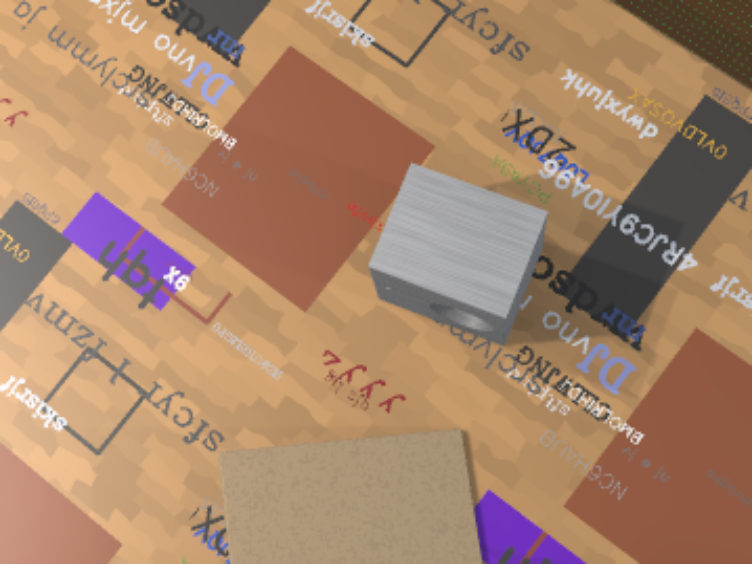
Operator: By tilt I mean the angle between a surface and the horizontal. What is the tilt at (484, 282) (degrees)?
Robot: About 0°
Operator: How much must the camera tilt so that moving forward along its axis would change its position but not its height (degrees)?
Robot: About 75°
